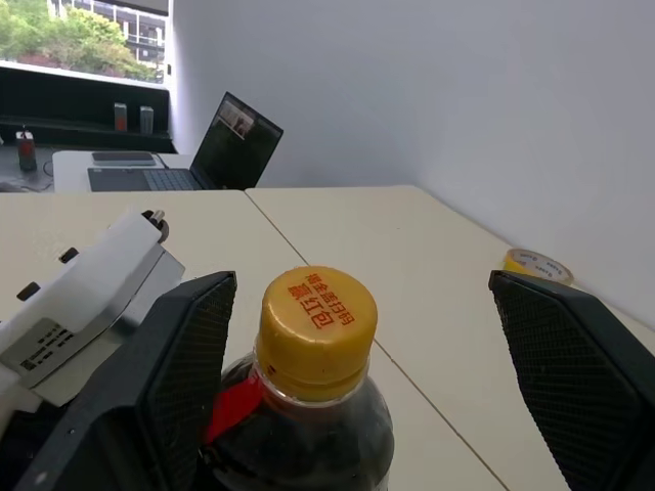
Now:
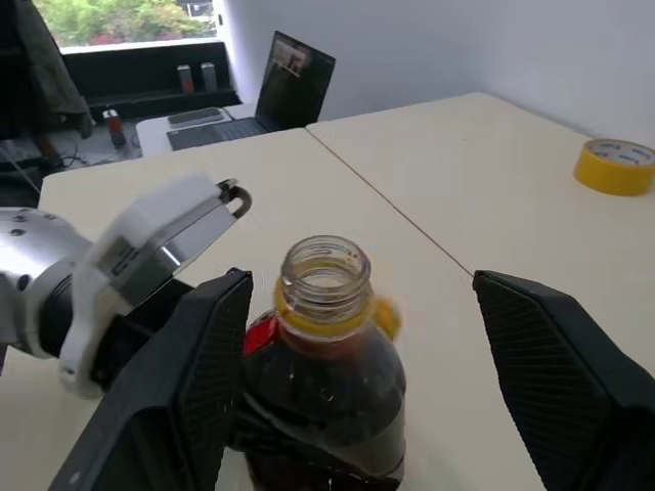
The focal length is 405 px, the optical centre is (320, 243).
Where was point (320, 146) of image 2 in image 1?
[258, 213]
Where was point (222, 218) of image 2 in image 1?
moved
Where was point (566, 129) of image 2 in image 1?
[489, 234]
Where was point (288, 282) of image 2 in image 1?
moved
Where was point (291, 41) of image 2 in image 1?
[240, 104]
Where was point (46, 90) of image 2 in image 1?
out of view
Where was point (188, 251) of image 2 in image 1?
moved
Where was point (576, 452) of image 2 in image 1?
on the gripper
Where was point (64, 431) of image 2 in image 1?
out of view
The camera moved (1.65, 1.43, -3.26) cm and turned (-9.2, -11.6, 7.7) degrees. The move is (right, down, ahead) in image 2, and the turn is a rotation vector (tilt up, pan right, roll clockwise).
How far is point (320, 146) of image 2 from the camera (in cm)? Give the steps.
In image 1: (258, 213)
Lens distortion: small
Corrected for the turn = (258, 213) rotated by (9.2, 11.6, -7.7) degrees = (332, 150)
Parallax in x = 332 - 320 = 12 px
Pixels from centre = 332 - 320 = 12 px
Depth = (focal length * move right - pixels from centre * move ahead) / parallax = (405 * 1.65 - 12 * (-3.26)) / 12 = (668.25 - (-39.12)) / 12 = 707.37 / 12 = 58.9 cm
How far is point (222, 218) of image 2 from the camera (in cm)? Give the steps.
In image 1: it moved, so can't triangulate
Depth by eye: about 14.2 cm
